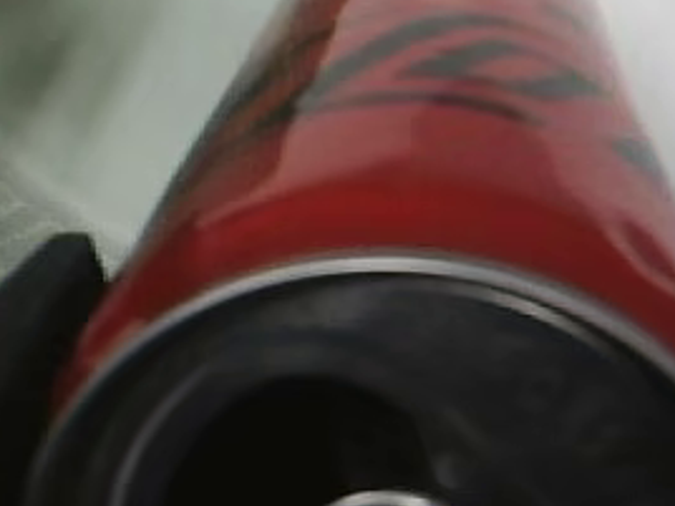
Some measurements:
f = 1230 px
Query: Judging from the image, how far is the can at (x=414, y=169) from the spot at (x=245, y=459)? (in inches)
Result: ~0.9 in.
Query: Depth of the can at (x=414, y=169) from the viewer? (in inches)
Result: ~3.7 in.
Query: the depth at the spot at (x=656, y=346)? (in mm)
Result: ~85 mm.
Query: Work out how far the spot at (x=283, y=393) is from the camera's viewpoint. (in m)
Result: ~0.088 m.
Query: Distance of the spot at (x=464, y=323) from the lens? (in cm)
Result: ~8.4 cm.
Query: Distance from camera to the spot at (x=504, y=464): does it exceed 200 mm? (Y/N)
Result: N.
